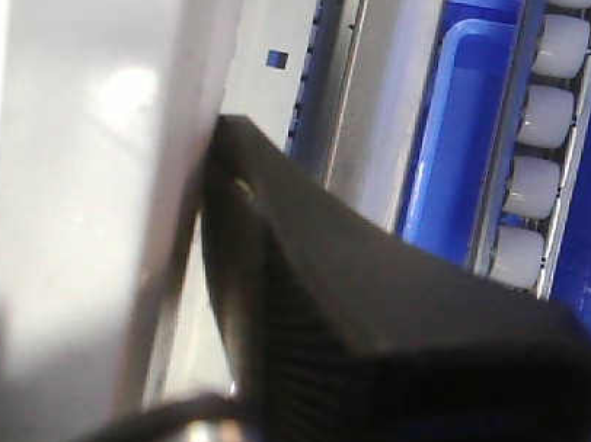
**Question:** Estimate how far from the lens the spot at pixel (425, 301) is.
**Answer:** 6.7 centimeters

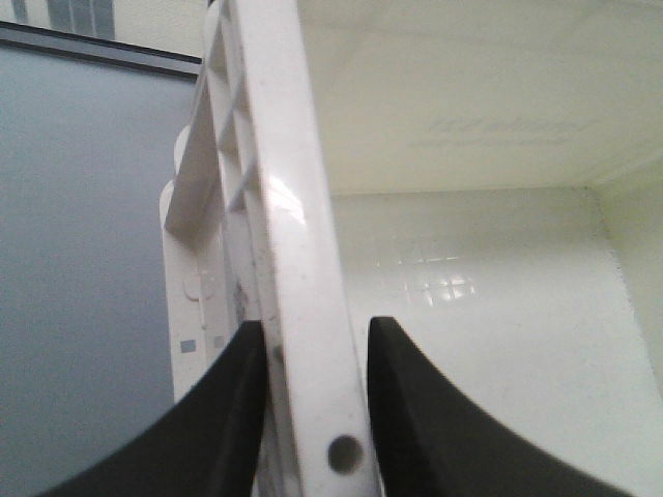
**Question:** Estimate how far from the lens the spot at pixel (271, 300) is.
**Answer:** 10.1 centimeters

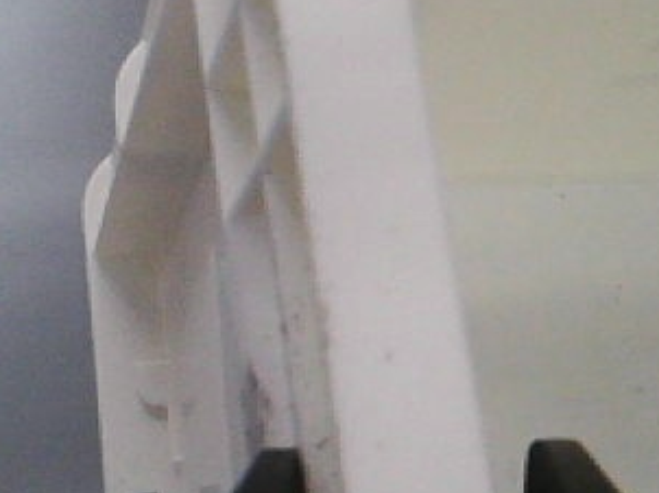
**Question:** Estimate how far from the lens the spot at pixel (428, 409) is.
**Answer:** 10.1 centimeters

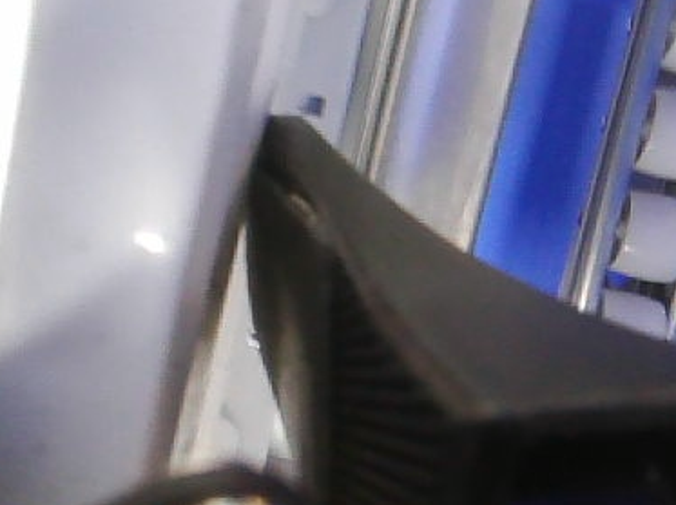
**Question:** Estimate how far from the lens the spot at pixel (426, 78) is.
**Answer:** 22.0 centimeters

